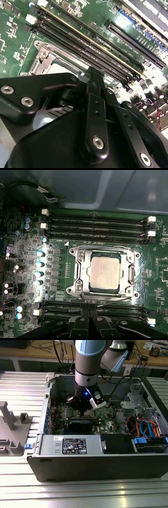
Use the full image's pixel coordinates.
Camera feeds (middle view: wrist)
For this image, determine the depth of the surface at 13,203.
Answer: approx. 7.7 inches
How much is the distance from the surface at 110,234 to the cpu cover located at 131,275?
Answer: approx. 2.5 inches
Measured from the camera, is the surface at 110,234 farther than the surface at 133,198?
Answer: yes
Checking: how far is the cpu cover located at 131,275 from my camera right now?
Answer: approx. 7.6 inches
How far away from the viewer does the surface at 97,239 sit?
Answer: approx. 7.8 inches
